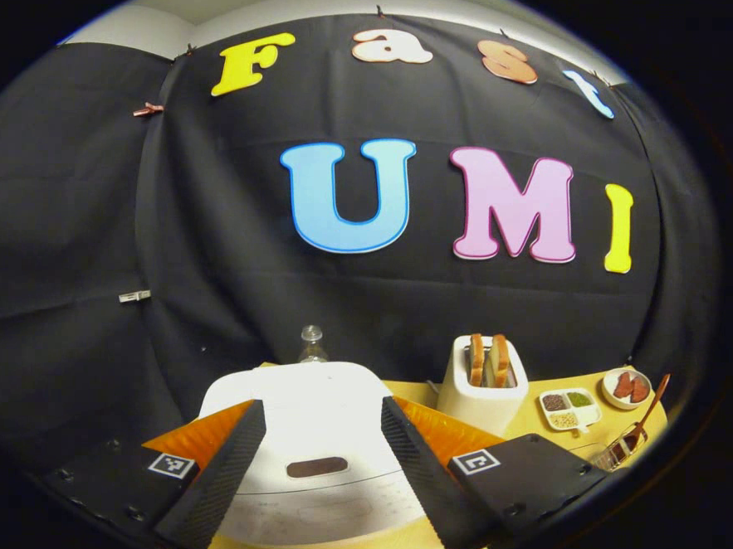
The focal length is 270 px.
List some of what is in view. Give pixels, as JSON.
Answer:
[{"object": "small bottle", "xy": [311, 345]}, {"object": "white rice cooker", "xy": [314, 421]}]

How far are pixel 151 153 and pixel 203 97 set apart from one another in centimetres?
27.1

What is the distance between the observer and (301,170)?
1.920 ft

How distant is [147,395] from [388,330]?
0.822 meters

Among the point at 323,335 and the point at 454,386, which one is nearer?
the point at 454,386

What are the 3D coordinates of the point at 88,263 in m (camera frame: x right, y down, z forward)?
(-0.736, -0.045, 0.417)

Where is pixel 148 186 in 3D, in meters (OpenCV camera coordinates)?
(-0.658, -0.329, 0.575)

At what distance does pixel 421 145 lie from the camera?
1.812ft

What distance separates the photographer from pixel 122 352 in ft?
1.666

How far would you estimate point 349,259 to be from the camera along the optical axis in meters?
0.618

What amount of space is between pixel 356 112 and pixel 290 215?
0.345 m

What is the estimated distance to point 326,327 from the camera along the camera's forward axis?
2.145 ft

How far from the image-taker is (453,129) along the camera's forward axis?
53.5 centimetres

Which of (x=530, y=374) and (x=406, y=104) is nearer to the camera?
(x=406, y=104)

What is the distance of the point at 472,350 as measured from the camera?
0.389 meters

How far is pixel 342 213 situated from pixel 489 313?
1.472ft

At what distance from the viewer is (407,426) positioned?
0.104 metres
